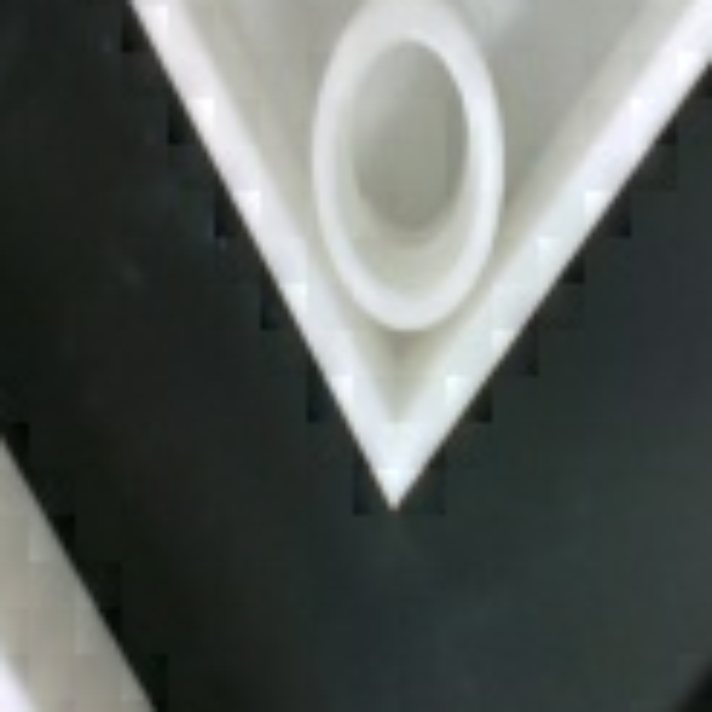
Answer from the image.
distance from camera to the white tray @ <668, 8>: 16.1 centimetres
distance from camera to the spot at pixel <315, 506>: 20.0 centimetres
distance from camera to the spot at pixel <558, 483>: 19.5 centimetres
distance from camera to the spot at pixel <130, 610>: 20.7 centimetres
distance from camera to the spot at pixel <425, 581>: 20.1 centimetres
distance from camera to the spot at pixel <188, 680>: 20.9 centimetres
